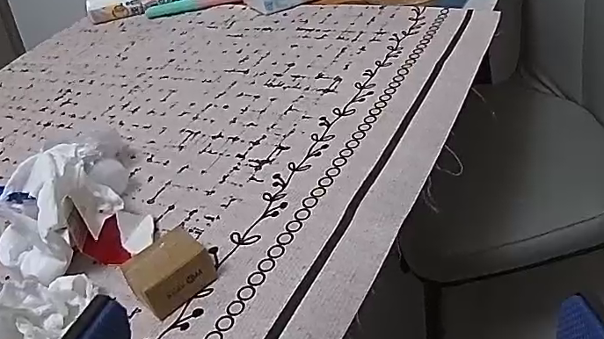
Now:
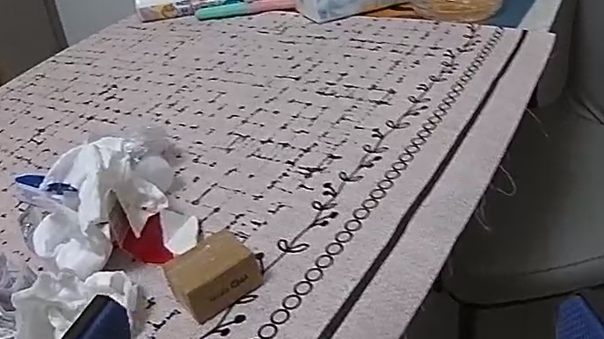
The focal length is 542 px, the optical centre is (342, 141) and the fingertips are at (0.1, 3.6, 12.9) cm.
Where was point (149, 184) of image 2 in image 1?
[104, 188]
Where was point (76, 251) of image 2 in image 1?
[38, 258]
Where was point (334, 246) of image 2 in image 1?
[285, 236]
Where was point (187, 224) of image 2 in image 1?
[143, 223]
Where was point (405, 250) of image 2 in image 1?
[353, 237]
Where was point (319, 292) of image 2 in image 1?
[272, 281]
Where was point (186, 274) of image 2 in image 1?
[143, 273]
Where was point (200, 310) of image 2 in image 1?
[159, 307]
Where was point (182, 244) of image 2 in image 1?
[139, 243]
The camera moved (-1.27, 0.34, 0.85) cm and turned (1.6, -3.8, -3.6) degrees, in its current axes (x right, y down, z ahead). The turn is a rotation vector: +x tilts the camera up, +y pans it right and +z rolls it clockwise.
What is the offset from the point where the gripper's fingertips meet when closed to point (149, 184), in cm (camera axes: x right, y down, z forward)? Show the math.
Same point in image 1: (104, 188)
Lens distortion: too large to triangulate
Estimated depth: about 34.8 cm
Right of the camera: about -12.9 cm
Down from the camera: about 2.9 cm
Offset = (right, down, depth) - fingertips = (-12.9, 2.9, 34.8) - (0.1, 3.6, 12.9) = (-13.0, -0.7, 21.9) cm
Would closing now pinch that exact spot? no
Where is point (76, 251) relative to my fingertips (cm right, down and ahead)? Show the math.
Same point in image 1: (38, 258)
Lens distortion: too large to triangulate
Estimated depth: about 30.6 cm
Right of the camera: about -16.7 cm
Down from the camera: about 6.9 cm
Offset = (right, down, depth) - fingertips = (-16.7, 6.9, 30.6) - (0.1, 3.6, 12.9) = (-16.8, 3.3, 17.7) cm
Would closing now pinch that exact spot? no
